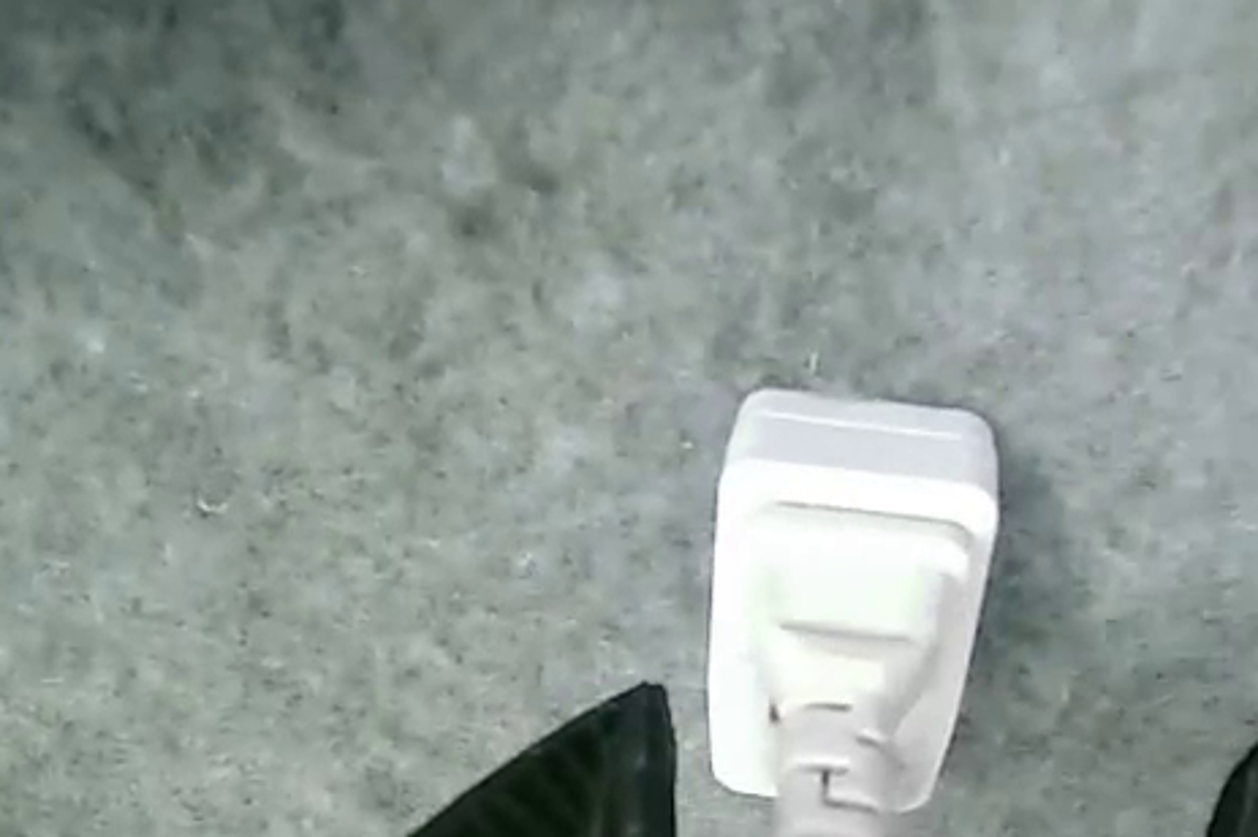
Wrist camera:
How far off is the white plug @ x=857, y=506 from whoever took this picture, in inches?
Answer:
About 5.1 in
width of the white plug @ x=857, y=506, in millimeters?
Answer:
About 29 mm
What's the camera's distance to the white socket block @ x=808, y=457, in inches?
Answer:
About 5.1 in
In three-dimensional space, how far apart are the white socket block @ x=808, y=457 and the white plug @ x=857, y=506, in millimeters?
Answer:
About 7 mm
